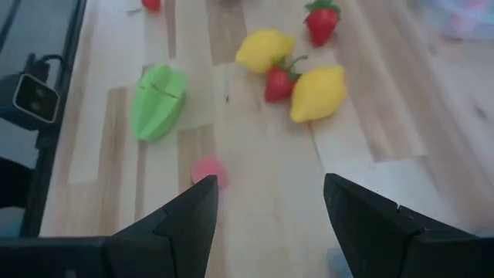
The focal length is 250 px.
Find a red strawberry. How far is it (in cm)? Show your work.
Location: (323, 18)
Edge pixels: (306, 23), (336, 23)
Apparent size = 336 − 306 = 30 px
Physical size ≈ 3.2 cm
Distance = focal length × physical size / apparent size = 250 × 3.2 / 30 = 26.7 cm
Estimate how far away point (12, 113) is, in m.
0.25
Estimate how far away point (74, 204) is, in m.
0.25
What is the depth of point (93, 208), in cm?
24.2
